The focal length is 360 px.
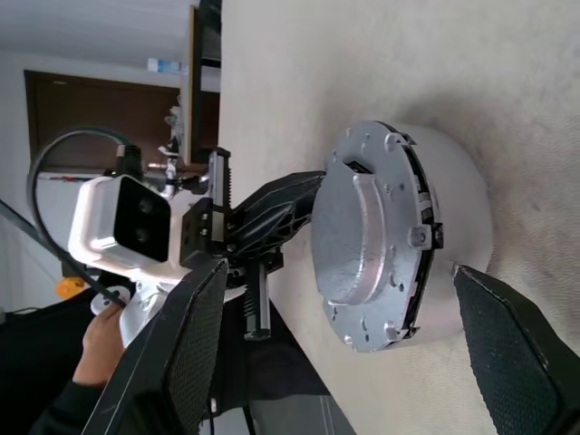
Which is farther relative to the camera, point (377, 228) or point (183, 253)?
point (183, 253)

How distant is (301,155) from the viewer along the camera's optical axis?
27.6cm

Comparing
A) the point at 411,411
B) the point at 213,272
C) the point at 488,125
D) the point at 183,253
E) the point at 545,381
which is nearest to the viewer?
the point at 545,381

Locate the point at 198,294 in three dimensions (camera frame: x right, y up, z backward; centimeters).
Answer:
(-2.0, -1.8, -8.0)

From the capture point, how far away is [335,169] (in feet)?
0.438

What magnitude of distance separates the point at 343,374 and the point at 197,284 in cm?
16.6

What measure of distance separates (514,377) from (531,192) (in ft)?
0.205

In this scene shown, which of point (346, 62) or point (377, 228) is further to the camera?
point (346, 62)

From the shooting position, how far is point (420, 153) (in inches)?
4.29

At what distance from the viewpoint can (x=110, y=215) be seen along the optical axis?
0.161 metres

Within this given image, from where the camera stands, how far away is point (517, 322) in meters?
0.072

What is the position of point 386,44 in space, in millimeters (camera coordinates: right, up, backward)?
(50, 84, -180)

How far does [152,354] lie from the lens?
0.211 ft

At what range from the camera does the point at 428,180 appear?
10.2cm

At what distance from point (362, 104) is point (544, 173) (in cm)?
10.9

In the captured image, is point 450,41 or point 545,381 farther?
point 450,41

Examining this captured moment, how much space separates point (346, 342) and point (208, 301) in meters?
0.068

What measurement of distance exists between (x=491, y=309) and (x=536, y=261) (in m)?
0.041

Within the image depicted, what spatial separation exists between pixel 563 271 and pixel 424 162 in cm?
5.0

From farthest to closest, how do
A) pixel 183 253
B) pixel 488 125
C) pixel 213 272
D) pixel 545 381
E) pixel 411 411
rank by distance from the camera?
pixel 183 253 > pixel 411 411 > pixel 488 125 > pixel 213 272 > pixel 545 381

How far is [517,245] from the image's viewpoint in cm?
11.3

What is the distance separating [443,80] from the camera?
0.143 meters

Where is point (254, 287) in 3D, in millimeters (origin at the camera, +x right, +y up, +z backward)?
(-18, -41, -197)
